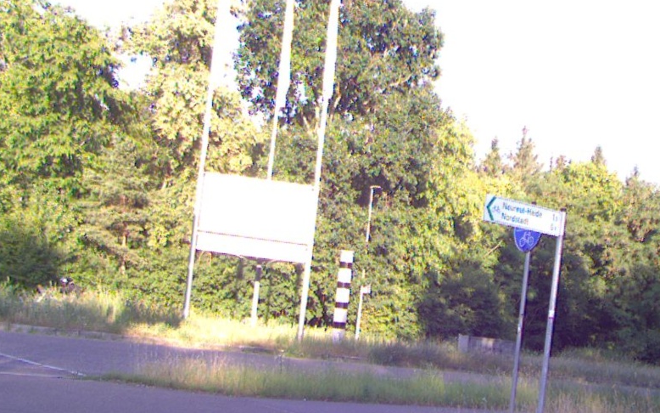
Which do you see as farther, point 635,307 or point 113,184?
point 635,307

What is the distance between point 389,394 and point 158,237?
33.9m

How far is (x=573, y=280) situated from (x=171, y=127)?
39.8 meters

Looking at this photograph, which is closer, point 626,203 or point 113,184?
point 113,184

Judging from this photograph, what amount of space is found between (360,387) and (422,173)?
4280 centimetres

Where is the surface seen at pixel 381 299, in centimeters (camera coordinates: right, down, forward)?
(303, 523, 4875)

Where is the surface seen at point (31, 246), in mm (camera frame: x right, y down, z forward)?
(-13994, 1928, 41256)

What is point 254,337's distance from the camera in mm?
24241

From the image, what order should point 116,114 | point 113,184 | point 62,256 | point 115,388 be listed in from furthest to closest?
point 116,114 → point 113,184 → point 62,256 → point 115,388

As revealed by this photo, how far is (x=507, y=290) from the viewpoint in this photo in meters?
52.9

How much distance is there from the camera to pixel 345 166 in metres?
47.4

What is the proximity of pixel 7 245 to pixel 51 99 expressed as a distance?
1172 centimetres

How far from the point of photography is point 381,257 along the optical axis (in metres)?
49.5

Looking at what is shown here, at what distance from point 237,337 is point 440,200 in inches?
1319

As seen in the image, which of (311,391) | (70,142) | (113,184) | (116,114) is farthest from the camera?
(116,114)

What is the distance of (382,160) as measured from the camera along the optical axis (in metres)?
47.4

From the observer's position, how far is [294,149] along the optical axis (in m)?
47.0

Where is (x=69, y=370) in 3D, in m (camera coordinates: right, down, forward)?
(-4.27, 2.61, 14.03)

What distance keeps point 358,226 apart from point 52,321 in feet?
90.0

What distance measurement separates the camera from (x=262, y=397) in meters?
12.5

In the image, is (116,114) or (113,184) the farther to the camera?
(116,114)

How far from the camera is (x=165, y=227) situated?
4633 cm

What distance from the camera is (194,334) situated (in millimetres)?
21947
